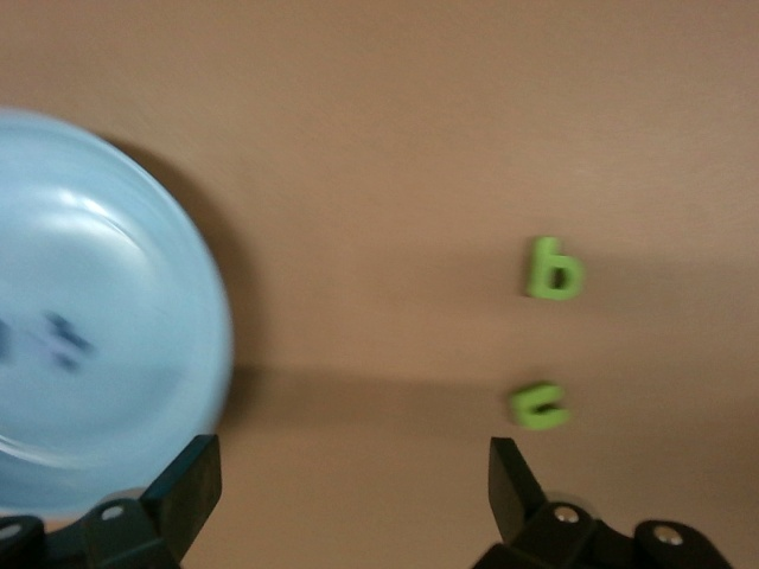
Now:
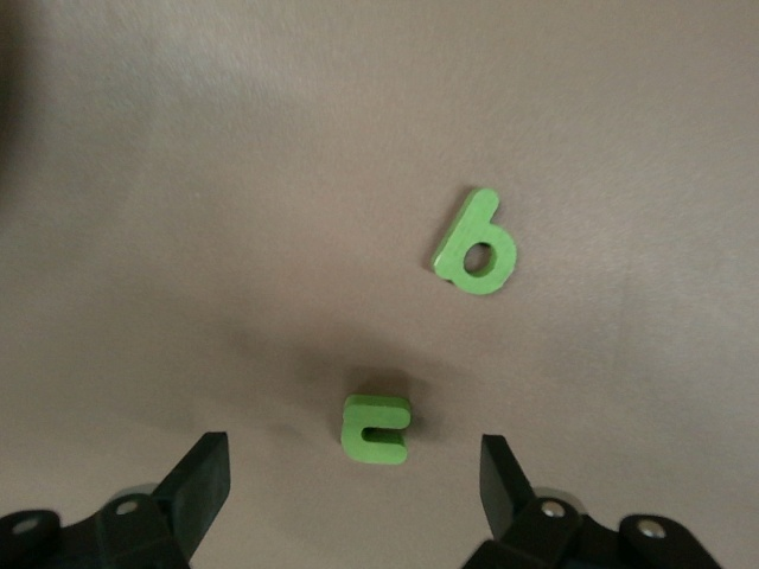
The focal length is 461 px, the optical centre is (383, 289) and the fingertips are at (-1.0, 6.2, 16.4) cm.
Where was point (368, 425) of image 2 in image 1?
[532, 405]
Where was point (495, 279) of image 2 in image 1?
[575, 286]
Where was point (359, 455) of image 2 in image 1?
[535, 426]
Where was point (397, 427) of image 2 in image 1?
[550, 399]
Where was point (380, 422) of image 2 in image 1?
[537, 401]
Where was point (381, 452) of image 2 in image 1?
[548, 418]
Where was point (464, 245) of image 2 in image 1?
[547, 275]
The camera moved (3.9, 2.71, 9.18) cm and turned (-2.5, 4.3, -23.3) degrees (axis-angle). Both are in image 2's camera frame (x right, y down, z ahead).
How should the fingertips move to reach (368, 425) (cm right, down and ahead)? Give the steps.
In image 1: (532, 405)
Lens distortion: small
Without the rotation = (532, 405) rotated by (2.5, -4.3, 23.3) degrees = (442, 424)
Parallax in x = 442 − 368 = 74 px
Pixels from centre = 442 − 383 = 59 px
Depth = (focal length × move right − pixels from centre × move ahead) ÷ parallax = (461 × 3.9 − 59 × 9.18) ÷ 74 = (1797.9 − 541.62) ÷ 74 = 1256.28 ÷ 74 = 17.0 cm
Right of the camera = (x − centre x) × depth ÷ focal length = (368 − 383) × 17.0 ÷ 461 = -0.6 cm
Down from the camera = (y − centre y) × depth ÷ focal length = (425 − 289) × 17.0 ÷ 461 = 5.0 cm
From the fingertips = (right, down, depth) − fingertips = (-0.6, 5.0, 17.0) − (-1.0, 6.2, 16.4) = (0.4, -1.2, 0.6) cm
Would the fingertips close on that exact spot? maybe
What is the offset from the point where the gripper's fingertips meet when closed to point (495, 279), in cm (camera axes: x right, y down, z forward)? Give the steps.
In image 1: (575, 286)
Lens distortion: small
Without the rotation = (575, 286) rotated by (2.5, -4.3, 23.3) degrees = (526, 334)
Parallax in y = 334 − 279 = 55 px
Pixels from centre = 334 − 289 = 45 px
Depth = (focal length × move down − pixels from centre × move ahead) ÷ parallax = (461 × 2.71 − 45 × 9.18) ÷ 55 = (1249.31 − 413.1) ÷ 55 = 836.21 ÷ 55 = 15.2 cm
Right of the camera = (x − centre x) × depth ÷ focal length = (495 − 383) × 15.2 ÷ 461 = 3.7 cm
Down from the camera = (y − centre y) × depth ÷ focal length = (279 − 289) × 15.2 ÷ 461 = -0.3 cm
From the fingertips = (right, down, depth) − fingertips = (3.7, -0.3, 15.2) − (-1.0, 6.2, 16.4) = (4.7, -6.5, -1.2) cm
Would the fingertips close on that exact spot? no
